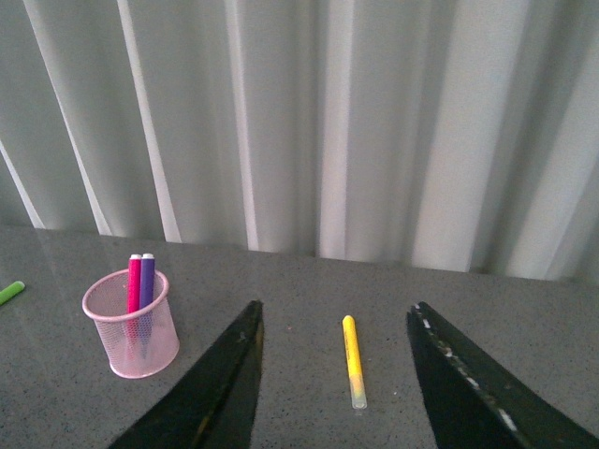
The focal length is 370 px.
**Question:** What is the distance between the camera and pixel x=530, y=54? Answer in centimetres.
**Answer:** 48.0 cm

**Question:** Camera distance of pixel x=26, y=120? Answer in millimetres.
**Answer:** 652 mm

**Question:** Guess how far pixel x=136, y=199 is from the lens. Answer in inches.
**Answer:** 27.9 in

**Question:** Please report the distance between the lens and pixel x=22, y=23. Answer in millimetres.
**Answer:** 570 mm

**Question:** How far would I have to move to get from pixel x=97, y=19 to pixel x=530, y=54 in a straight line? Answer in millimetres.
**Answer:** 613 mm

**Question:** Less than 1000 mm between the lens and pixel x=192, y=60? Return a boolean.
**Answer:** true

